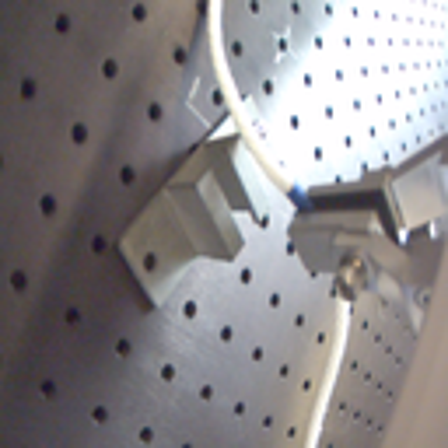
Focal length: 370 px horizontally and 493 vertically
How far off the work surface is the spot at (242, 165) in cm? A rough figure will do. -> 3 centimetres
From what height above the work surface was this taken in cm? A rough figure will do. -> 14 centimetres
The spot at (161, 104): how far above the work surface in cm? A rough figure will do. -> 0 centimetres
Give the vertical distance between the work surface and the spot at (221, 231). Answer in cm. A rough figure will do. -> 3 centimetres
